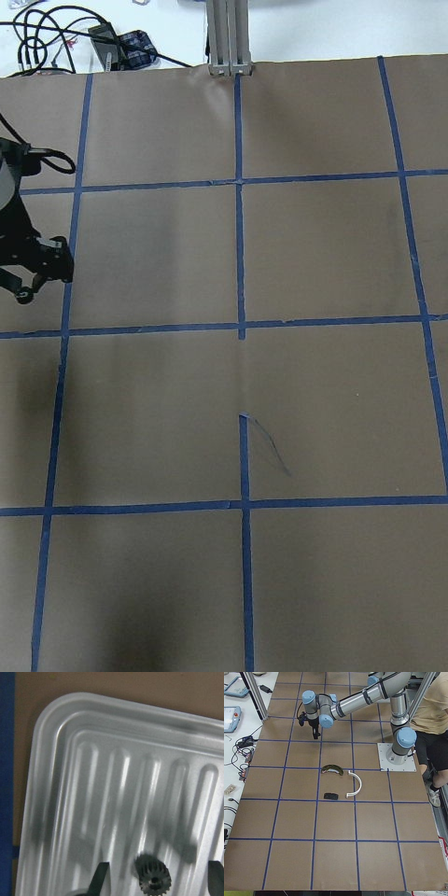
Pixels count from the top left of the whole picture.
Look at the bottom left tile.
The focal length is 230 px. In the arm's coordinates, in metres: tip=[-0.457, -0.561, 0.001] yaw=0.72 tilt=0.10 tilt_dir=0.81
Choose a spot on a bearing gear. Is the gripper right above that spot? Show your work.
Bearing gear: pixel (152, 880)
Where the gripper would land: (158, 872)
Offset right in the picture ~ -0.006 m
Offset up in the picture ~ -0.002 m
Picture right, in the arm's axes = (cos(yaw), sin(yaw)) = (cos(0.72), sin(0.72)) = (0.752, 0.659)
Picture up, in the arm's axes = (-sin(yaw), cos(yaw)) = (-0.659, 0.752)
Move = offset right * picture right + offset up * picture up = -0.006 * (0.752, 0.659) + (-0.002) * (-0.659, 0.752) = (-0.003, -0.005) m
New position = tip + move = (-0.457, -0.561) + (-0.003, -0.005) = (-0.460, -0.566) m
Distance to move = sqrt((-0.003)**2 + (-0.005)**2) = 0.006 m
Lined up (within 0.02 m)? 0.006 < 0.02, so yes
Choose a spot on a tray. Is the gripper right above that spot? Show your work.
Tray: pixel (52, 726)
Where the gripper would land: (158, 872)
Offset right in the picture ~ -0.064 m
Offset up in the picture ~ 0.099 m
Picture right, in the arm's axes = (cos(yaw), sin(yaw)) = (cos(0.72), sin(0.72)) = (0.752, 0.659)
Picture up, in the arm's axes = (-sin(yaw), cos(yaw)) = (-0.659, 0.752)
Move = offset right * picture right + offset up * picture up = -0.064 * (0.752, 0.659) + 0.099 * (-0.659, 0.752) = (-0.113, 0.032) m
New position = tip + move = (-0.457, -0.561) + (-0.113, 0.032) = (-0.570, -0.529) m
Distance to move = sqrt((-0.113)**2 + 0.032**2) = 0.117 m
Lined up (within 0.02 m)? 0.117 >= 0.02, so no
